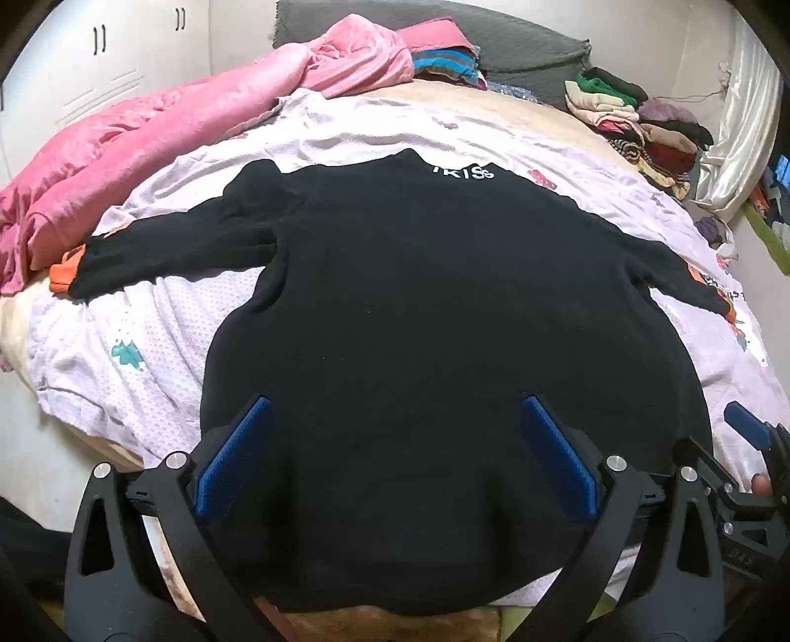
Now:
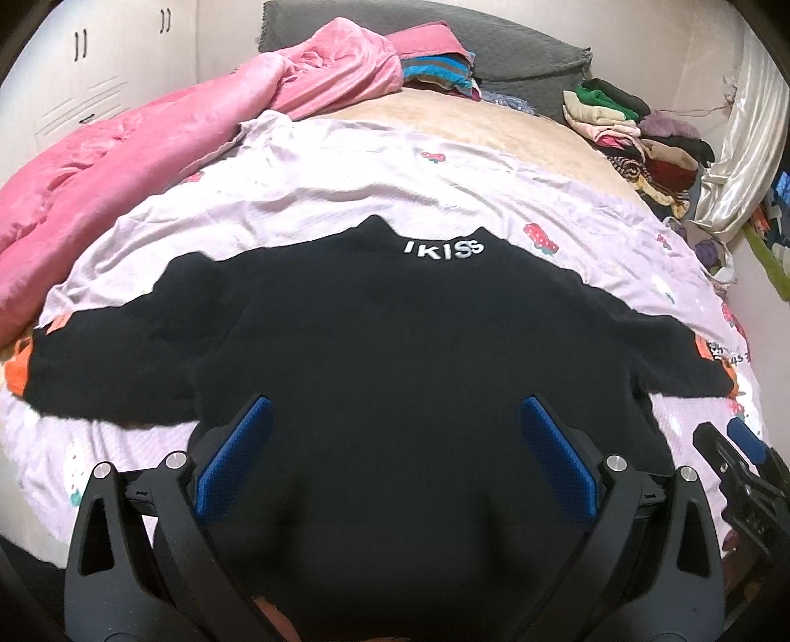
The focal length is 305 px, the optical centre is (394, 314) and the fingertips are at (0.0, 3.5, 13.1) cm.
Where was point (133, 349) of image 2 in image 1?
[203, 229]
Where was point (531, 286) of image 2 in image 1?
[534, 200]
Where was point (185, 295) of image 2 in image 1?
[262, 185]
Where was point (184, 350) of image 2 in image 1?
[259, 217]
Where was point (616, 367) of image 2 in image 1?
[613, 262]
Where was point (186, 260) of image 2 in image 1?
[260, 164]
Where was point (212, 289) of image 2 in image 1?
[283, 183]
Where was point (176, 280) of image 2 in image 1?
[251, 177]
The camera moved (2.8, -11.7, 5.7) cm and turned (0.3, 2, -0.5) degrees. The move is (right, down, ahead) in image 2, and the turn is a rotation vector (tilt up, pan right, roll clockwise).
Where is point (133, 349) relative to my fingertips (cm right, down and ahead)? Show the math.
Match in image 1: (203, 229)
Lens distortion: too large to triangulate
Depth: about 19.2 cm
Right of the camera: about -22.8 cm
Down from the camera: about 3.0 cm
From the fingertips = (right, down, depth) - fingertips = (-22.8, 3.0, 19.2) - (0.0, 3.5, 13.1) = (-22.8, -0.5, 6.1) cm
Between the fingers? no
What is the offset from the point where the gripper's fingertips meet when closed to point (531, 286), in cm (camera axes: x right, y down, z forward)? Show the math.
Match in image 1: (534, 200)
Lens distortion: too large to triangulate
Depth: about 29.5 cm
Right of the camera: about 14.3 cm
Down from the camera: about -2.9 cm
From the fingertips = (right, down, depth) - fingertips = (14.3, -2.9, 29.5) - (0.0, 3.5, 13.1) = (14.3, -6.4, 16.4) cm
Between the fingers? no
